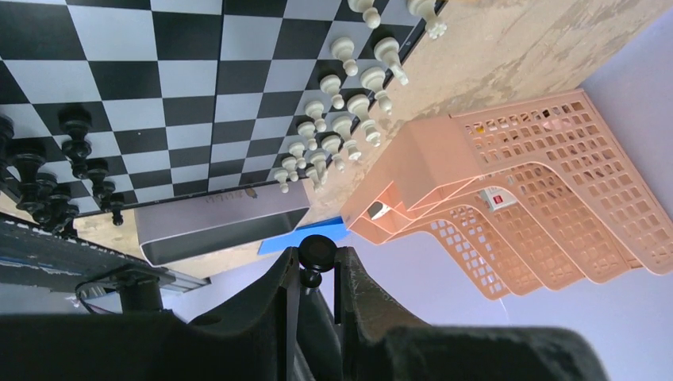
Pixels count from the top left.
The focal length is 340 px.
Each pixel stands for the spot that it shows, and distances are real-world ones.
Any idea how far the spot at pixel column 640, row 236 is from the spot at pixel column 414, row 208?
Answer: roughly 29.7 cm
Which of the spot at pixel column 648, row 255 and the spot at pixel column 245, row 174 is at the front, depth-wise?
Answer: the spot at pixel column 245, row 174
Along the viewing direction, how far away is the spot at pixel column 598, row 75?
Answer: roughly 49.5 cm
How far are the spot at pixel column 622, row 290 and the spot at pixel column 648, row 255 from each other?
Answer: roughly 17.3 cm
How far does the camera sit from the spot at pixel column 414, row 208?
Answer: roughly 45.9 cm
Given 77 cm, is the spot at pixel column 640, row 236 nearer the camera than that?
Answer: yep
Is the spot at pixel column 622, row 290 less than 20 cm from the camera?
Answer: nope
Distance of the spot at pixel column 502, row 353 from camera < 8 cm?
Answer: yep
